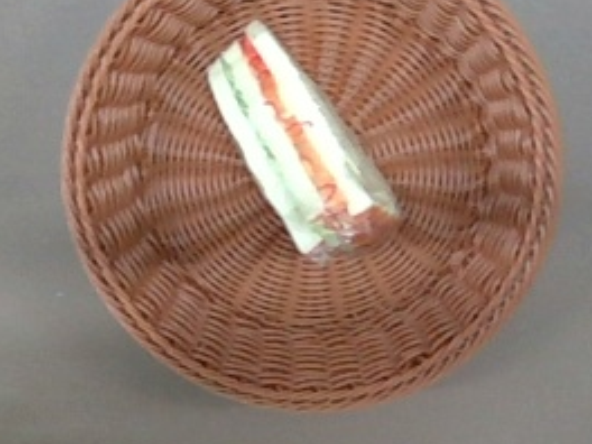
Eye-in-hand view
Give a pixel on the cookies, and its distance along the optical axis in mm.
No cookies in view, so I can't say.
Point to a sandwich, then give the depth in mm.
(301,142), 461 millimetres
